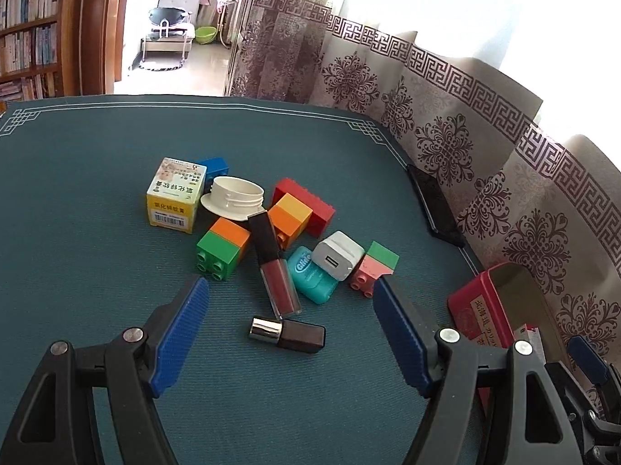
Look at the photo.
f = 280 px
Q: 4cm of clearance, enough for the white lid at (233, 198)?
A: no
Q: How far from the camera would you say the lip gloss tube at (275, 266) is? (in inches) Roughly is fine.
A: 9in
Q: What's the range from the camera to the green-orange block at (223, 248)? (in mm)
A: 219mm
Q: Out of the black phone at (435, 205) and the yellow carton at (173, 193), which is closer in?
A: the yellow carton
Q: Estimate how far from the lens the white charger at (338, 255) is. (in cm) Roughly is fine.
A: 23cm
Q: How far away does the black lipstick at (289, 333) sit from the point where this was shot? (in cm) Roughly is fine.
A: 20cm
